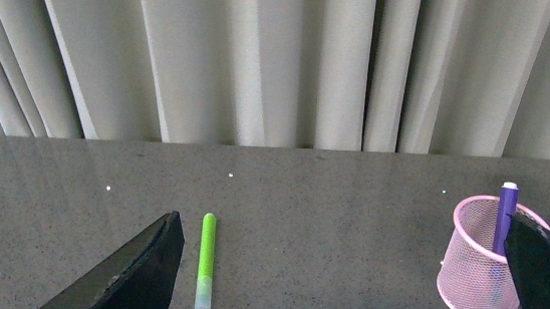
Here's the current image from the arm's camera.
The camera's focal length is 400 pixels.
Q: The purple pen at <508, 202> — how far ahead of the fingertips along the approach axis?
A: ~0.23 m.
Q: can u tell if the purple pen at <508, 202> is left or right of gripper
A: Right.
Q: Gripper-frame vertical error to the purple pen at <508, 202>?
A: Down 0.17 m.
